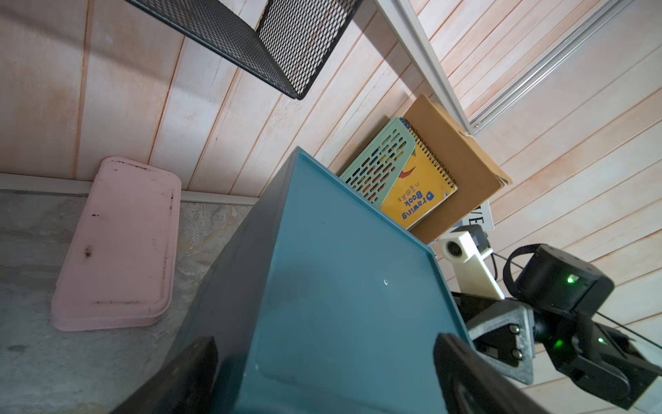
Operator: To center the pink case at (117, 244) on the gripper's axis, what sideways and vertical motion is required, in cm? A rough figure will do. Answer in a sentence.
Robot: To line the gripper up with the pink case at (117, 244) in its own frame, it should move 22 centimetres to the left and 5 centimetres down.
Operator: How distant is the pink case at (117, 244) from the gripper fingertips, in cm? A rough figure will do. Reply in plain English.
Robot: Straight-line range from the fingertips to the pink case: 27 centimetres.
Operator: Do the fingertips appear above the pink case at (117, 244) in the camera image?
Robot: No.
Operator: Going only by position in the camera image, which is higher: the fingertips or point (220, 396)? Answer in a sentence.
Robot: In the camera image, the fingertips appear higher than point (220, 396).
